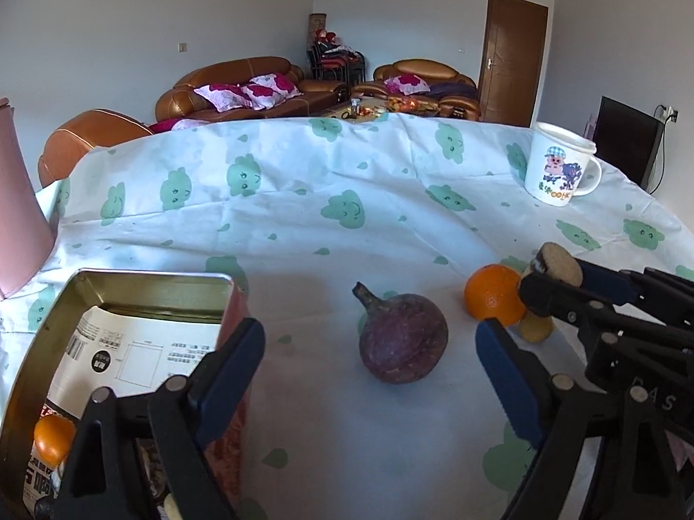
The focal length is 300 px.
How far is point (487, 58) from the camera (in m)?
3.378
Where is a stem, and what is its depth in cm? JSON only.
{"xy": [360, 291], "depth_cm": 15.5}
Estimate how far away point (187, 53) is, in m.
2.002
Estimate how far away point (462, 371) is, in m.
0.164
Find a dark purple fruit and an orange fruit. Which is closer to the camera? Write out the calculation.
Dark purple fruit: pixel (403, 339), depth ≈ 13.6 cm
Orange fruit: pixel (493, 287), depth ≈ 18.3 cm
Depths: 13.6 < 18.3
Closer: dark purple fruit
